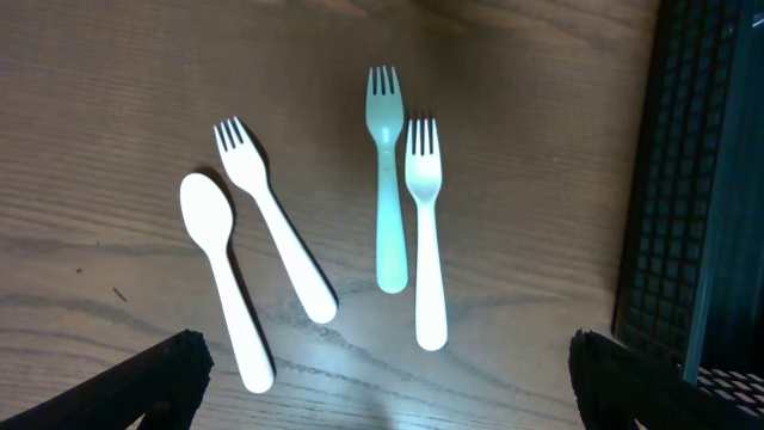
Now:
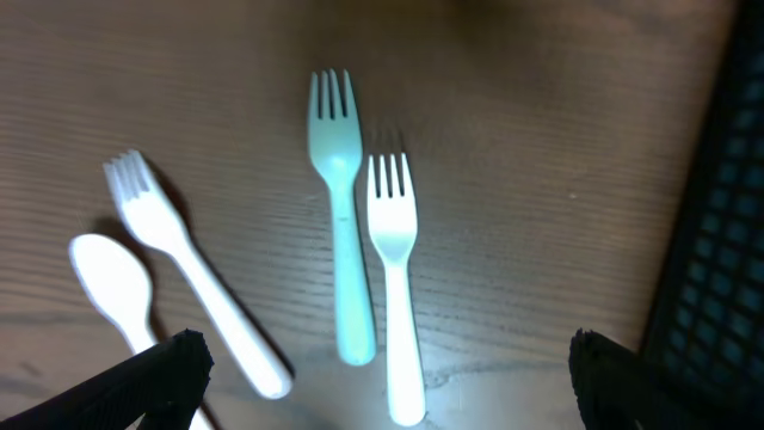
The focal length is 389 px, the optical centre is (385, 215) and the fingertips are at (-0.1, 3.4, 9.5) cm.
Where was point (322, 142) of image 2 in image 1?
[375, 112]
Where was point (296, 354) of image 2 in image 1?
[343, 286]
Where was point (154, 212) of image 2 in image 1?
[246, 160]
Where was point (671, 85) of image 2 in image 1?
[618, 83]
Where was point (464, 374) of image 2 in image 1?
[478, 305]
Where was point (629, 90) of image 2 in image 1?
[589, 85]
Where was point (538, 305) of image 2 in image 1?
[535, 246]
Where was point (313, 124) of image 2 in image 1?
[369, 100]
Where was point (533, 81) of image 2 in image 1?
[522, 78]
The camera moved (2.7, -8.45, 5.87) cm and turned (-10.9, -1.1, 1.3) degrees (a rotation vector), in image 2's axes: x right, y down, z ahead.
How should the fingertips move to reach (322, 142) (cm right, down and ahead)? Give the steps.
Match in image 1: (375, 112)
Lens distortion: small
Without the rotation = (375, 112) rotated by (10.9, 1.1, -1.3) degrees = (379, 28)
Disparity in y = 28 - 142 = -114 px
Pixels from centre = 28 - 215 = -187 px
Depth = (focal length · move down - pixels from centre · move ahead) / disparity = (389 · (-8.45) - (-187) · 5.87) / (-114) = (-3287.05 - (-1097.69)) / (-114) = -2189.36 / (-114) = 19.2 cm
Right of the camera = (x - centre x) · depth / focal length = (322 - 385) · 19.2 / 389 = -3.1 cm
Down from the camera = (y - centre y) · depth / focal length = (142 - 215) · 19.2 / 389 = -3.6 cm
Offset = (right, down, depth) - fingertips = (-3.1, -3.6, 19.2) - (-0.1, 3.4, 9.5) = (-3.0, -7.0, 9.7) cm
Between the fingers? no
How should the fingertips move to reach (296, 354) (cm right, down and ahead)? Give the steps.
Match in image 1: (343, 286)
Lens distortion: small
Without the rotation = (343, 286) rotated by (10.9, 1.1, -1.3) degrees = (352, 212)
Disparity in y = 212 - 354 = -142 px
Pixels from centre = 212 - 215 = -3 px
Depth = (focal length · move down - pixels from centre · move ahead) / disparity = (389 · (-8.45) - (-3) · 5.87) / (-142) = (-3287.05 - (-17.61)) / (-142) = -3269.44 / (-142) = 23.0 cm
Right of the camera = (x - centre x) · depth / focal length = (296 - 385) · 23.0 / 389 = -5.3 cm
Down from the camera = (y - centre y) · depth / focal length = (354 - 215) · 23.0 / 389 = 8.2 cm
Offset = (right, down, depth) - fingertips = (-5.3, 8.2, 23.0) - (-0.1, 3.4, 9.5) = (-5.2, 4.8, 13.5) cm
Between the fingers? no
